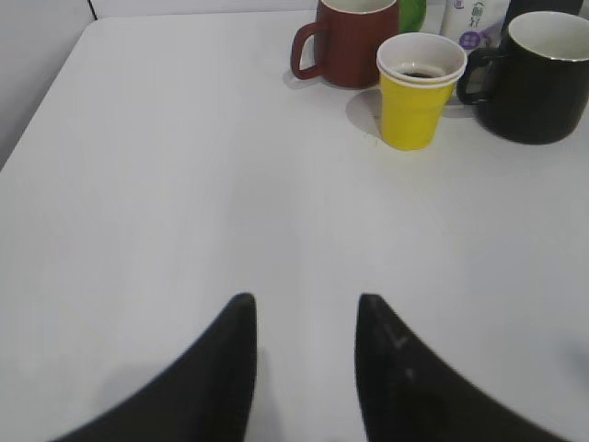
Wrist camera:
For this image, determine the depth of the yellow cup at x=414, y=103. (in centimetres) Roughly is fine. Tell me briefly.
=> The range from the camera to the yellow cup at x=414, y=103 is 37 centimetres.
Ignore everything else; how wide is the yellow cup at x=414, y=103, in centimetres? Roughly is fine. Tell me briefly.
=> A grasp on the yellow cup at x=414, y=103 requires a jaw opening of about 6 centimetres.
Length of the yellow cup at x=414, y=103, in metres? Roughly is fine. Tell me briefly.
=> The actual length of the yellow cup at x=414, y=103 is close to 0.10 metres.
